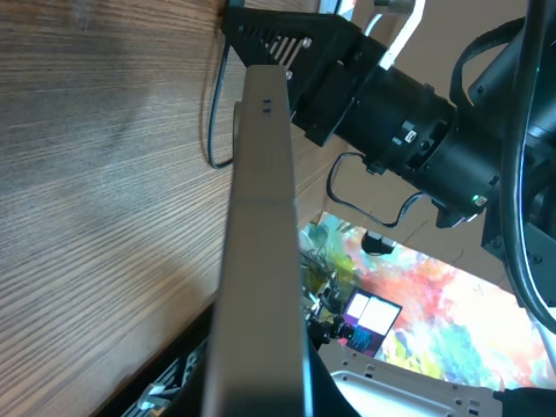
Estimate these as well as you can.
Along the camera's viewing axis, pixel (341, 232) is 102.0 inches out.
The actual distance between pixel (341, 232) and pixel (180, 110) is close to 94.3 inches.
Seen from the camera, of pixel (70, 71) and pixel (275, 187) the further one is pixel (70, 71).
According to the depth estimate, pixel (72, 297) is 9.5 inches from the camera.
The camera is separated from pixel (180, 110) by 10.2 inches.
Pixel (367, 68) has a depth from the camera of 8.1 inches.
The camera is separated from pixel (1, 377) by 8.4 inches.
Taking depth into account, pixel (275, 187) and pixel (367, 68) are 5.7 inches apart.
